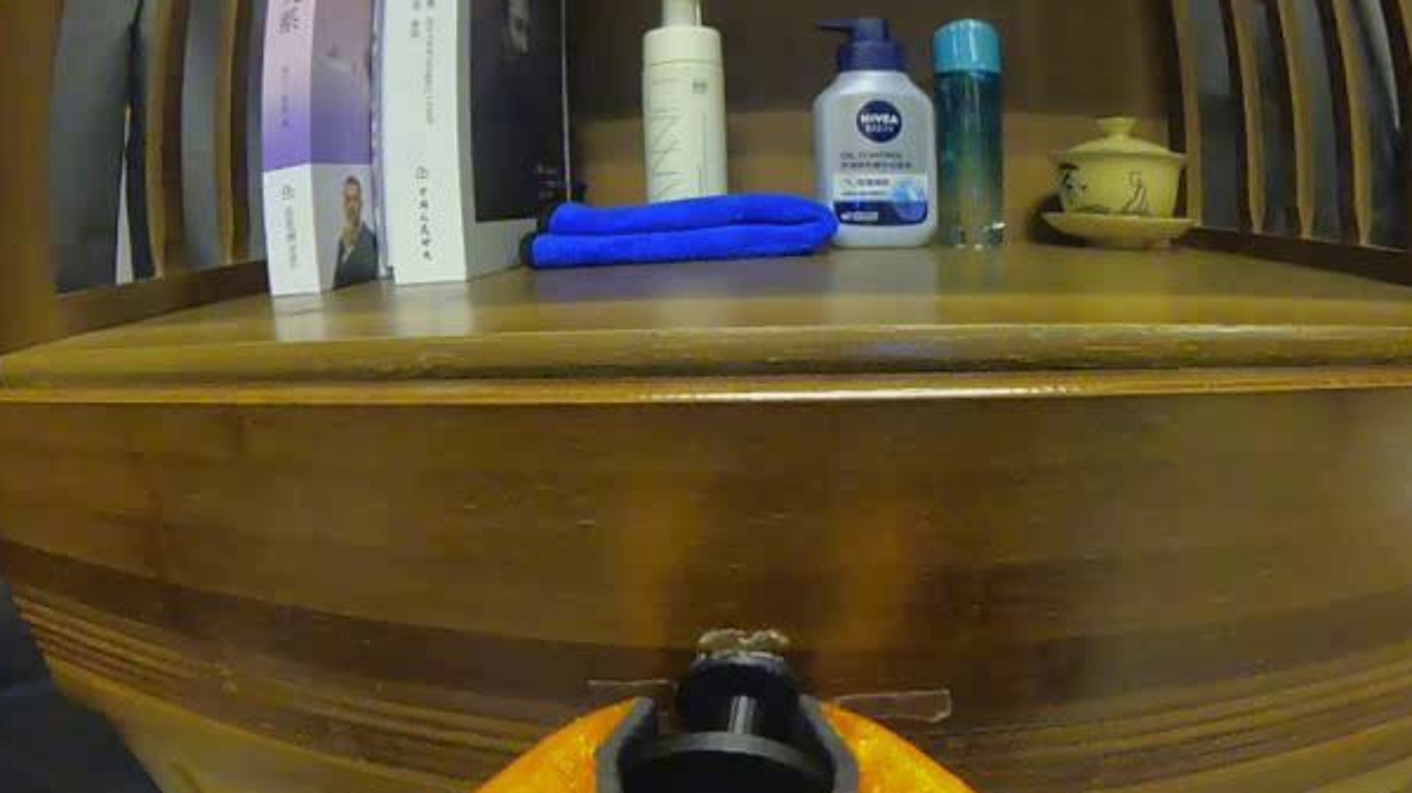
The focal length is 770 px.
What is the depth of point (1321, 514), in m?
0.137
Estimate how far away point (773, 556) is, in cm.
14.6
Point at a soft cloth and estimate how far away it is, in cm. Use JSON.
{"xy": [733, 227], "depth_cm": 33.0}
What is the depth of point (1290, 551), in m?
0.140
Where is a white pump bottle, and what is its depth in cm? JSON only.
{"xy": [681, 50], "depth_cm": 36.5}
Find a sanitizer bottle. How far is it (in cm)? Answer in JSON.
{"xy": [869, 114], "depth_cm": 35.7}
